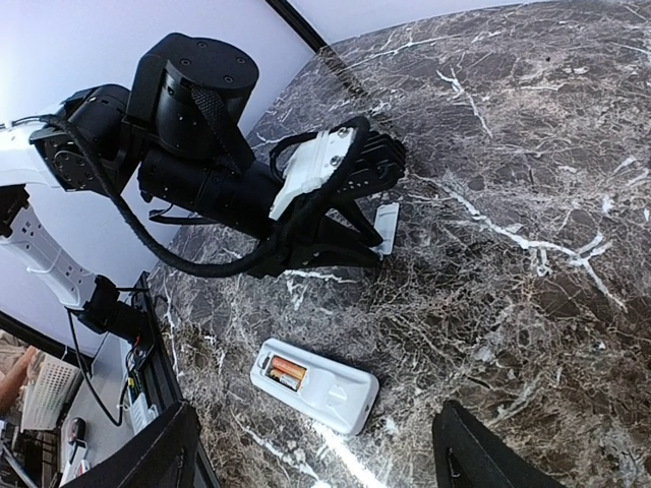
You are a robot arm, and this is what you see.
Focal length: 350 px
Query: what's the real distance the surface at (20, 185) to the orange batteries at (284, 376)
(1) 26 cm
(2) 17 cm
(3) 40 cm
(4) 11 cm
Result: (3) 40 cm
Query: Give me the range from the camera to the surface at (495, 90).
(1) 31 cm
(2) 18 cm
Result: (1) 31 cm
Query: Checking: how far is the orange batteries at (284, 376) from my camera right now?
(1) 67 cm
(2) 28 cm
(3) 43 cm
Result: (2) 28 cm
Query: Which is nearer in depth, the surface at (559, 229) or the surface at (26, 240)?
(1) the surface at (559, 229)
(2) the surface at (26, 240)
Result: (1) the surface at (559, 229)
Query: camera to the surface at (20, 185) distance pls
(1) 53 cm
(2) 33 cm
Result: (2) 33 cm
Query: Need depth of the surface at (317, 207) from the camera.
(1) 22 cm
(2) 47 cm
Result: (1) 22 cm
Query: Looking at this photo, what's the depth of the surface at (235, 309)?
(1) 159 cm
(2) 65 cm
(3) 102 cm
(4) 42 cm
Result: (4) 42 cm
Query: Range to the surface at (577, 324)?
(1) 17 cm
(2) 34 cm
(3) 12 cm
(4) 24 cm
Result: (1) 17 cm
